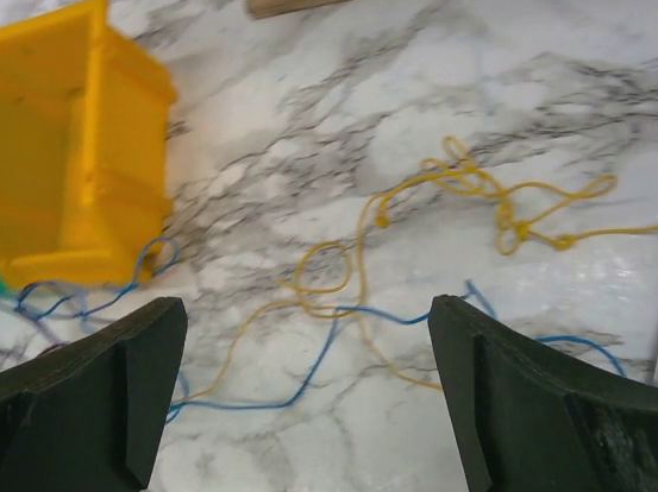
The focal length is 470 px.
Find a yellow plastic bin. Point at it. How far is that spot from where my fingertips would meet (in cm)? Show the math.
Where the fingertips would meet: at (306, 309), depth ≈ 14.9 cm
Yellow plastic bin: at (58, 197), depth ≈ 37.5 cm
Ahead = object depth - fingertip depth = 37.5 - 14.9 = 22.6 cm
Right of the fingertips ≈ -21.0 cm
Down from the fingertips ≈ -6.0 cm
Distance = √(ahead² + right² + down²) = √(22.6² + (-21.0)² + (-6.0)²) = 31.4 cm
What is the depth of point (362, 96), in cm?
30.5
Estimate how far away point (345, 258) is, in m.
0.290
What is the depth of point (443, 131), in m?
0.282
